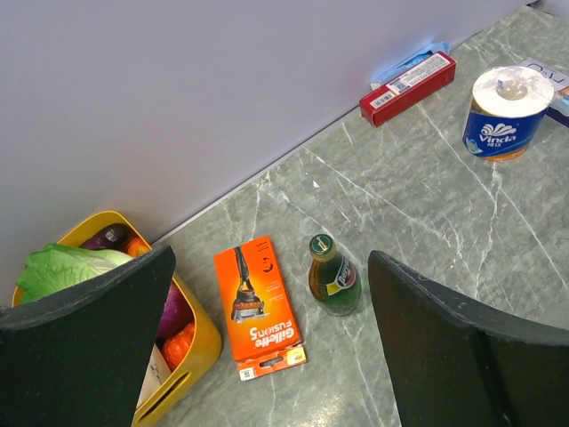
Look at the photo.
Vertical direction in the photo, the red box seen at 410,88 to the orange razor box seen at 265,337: down.
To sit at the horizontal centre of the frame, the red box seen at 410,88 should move left.
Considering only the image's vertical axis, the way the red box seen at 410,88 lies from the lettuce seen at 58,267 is up.
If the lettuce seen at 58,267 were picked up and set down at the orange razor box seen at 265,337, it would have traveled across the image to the right.
